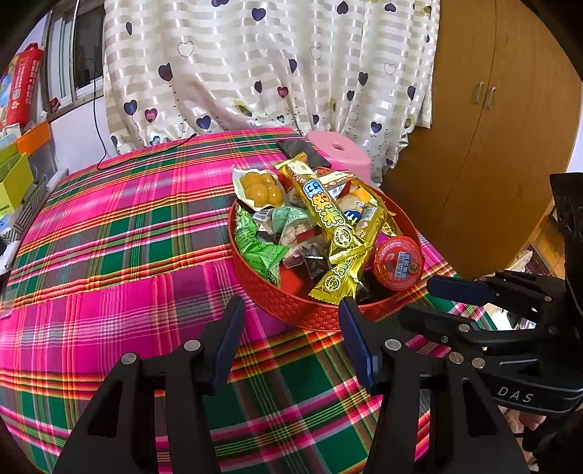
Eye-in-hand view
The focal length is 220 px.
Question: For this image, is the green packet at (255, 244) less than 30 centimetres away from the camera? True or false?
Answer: true

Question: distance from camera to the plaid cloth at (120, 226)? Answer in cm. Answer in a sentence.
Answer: The camera is separated from the plaid cloth at (120, 226) by 27.4 centimetres.

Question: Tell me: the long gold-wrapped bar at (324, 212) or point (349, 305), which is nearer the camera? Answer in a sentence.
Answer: Of the long gold-wrapped bar at (324, 212) and point (349, 305), the camera is closer to point (349, 305).

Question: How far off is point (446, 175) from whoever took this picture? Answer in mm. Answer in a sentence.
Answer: The depth of point (446, 175) is 758 millimetres.

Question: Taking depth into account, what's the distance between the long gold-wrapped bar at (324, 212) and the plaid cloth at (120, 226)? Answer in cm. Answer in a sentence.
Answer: In the real scene, the long gold-wrapped bar at (324, 212) and the plaid cloth at (120, 226) are separated by 30.3 centimetres, point to point.

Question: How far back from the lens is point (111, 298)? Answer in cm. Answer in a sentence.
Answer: The distance from the camera to point (111, 298) is 19.1 centimetres.

